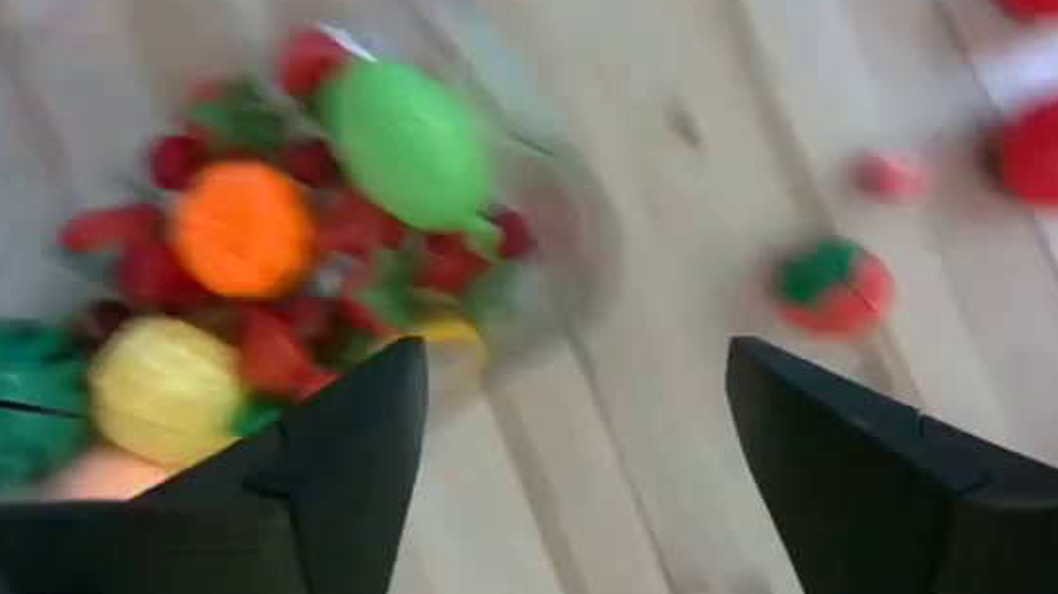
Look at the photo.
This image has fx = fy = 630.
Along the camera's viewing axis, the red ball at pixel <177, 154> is 9.6 inches out.
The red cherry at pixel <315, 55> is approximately 1.1 inches in width.
